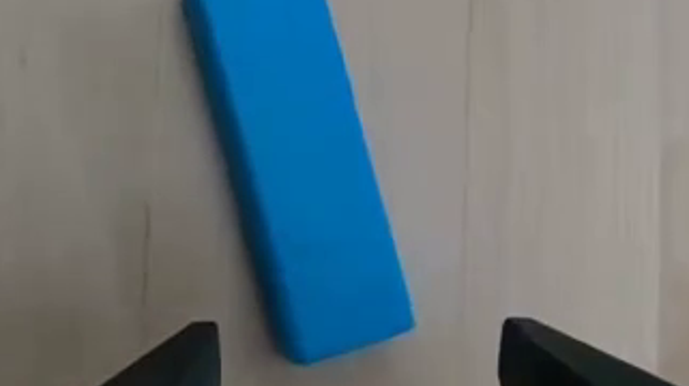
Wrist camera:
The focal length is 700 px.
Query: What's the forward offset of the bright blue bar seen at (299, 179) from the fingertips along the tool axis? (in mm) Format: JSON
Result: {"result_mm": 25}
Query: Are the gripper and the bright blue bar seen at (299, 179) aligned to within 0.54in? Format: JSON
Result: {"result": false}
